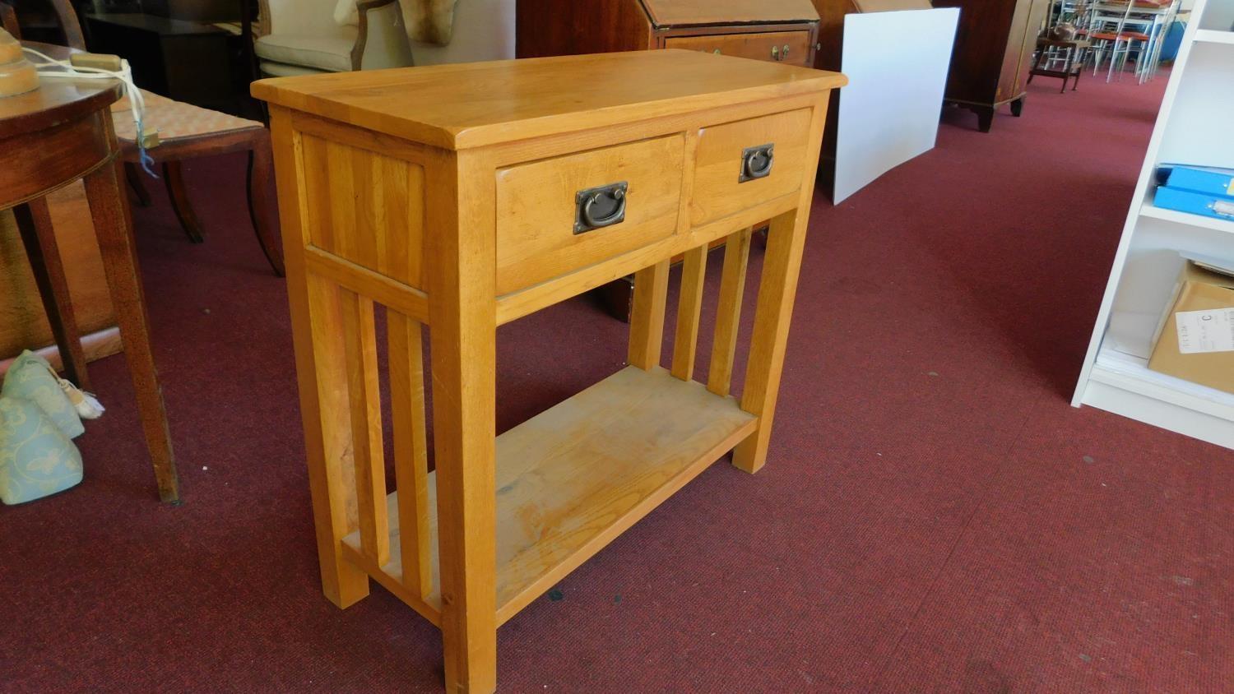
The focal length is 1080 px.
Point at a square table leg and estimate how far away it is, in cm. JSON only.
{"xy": [131, 316], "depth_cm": 185.8}
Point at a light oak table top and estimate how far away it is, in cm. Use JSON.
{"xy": [540, 95], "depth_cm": 150.4}
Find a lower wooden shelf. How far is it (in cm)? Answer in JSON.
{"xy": [580, 481], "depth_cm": 192.4}
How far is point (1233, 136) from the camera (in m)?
2.615
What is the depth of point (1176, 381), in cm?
254.6
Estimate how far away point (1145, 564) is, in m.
2.070
